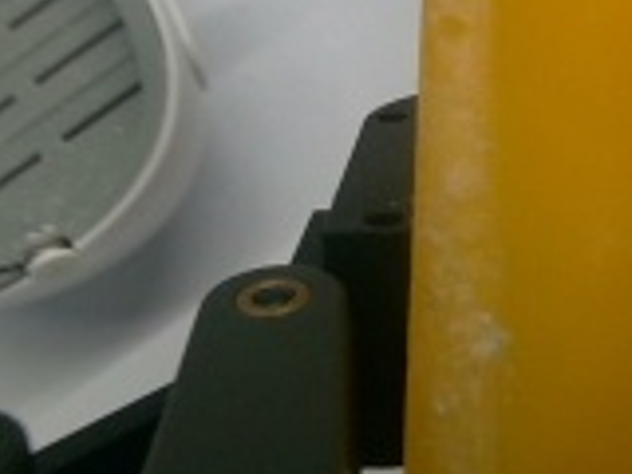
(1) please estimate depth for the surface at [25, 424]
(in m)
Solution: Around 0.233 metres.
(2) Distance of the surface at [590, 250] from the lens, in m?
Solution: Roughly 0.070 metres.
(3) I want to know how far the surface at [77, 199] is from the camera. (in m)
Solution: That's 0.202 metres.
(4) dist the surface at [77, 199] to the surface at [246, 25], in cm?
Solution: Approximately 7.8 centimetres.
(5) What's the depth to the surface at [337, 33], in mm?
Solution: Depth: 246 millimetres.
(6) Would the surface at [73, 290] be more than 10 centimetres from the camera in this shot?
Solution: Yes
